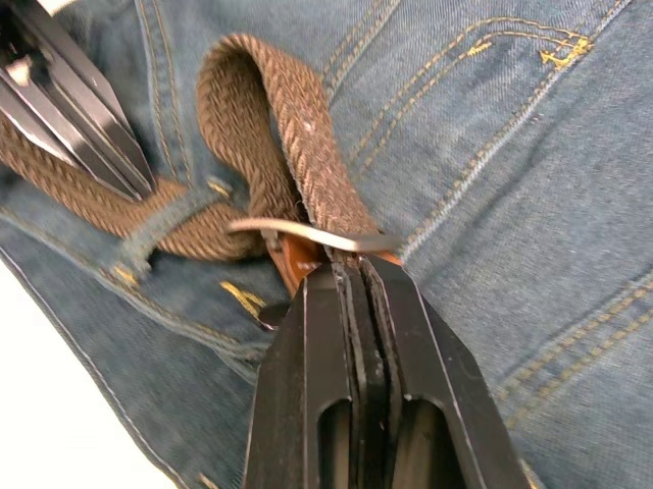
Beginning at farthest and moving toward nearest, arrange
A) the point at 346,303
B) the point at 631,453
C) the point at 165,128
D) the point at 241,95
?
the point at 165,128 > the point at 241,95 > the point at 631,453 > the point at 346,303

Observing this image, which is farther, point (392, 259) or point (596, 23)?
point (596, 23)

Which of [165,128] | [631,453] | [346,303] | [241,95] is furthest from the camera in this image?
[165,128]

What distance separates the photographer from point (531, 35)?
13.7 centimetres

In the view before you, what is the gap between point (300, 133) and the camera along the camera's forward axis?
10.7 cm

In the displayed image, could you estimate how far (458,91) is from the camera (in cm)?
13.6

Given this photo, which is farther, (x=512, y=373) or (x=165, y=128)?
(x=165, y=128)

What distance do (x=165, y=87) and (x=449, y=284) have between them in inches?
5.58

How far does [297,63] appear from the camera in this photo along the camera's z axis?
0.407ft

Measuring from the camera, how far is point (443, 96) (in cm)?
13.6

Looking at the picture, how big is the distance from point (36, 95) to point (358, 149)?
0.369 ft

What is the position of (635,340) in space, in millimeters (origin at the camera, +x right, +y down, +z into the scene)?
(79, 26, 101)

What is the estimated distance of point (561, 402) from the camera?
0.099 m

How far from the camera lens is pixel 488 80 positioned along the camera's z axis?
0.135 m

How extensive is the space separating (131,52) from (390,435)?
0.640ft

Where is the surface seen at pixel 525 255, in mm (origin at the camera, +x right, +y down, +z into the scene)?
(57, 4, 114)

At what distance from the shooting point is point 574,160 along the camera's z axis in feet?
0.398

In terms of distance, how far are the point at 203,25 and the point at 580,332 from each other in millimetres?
185

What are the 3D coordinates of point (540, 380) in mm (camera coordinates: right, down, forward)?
(55, 36, 102)

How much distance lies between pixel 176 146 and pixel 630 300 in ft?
0.518

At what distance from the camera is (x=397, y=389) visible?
58 millimetres

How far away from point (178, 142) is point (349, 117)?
6.8cm

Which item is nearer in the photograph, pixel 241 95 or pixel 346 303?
pixel 346 303
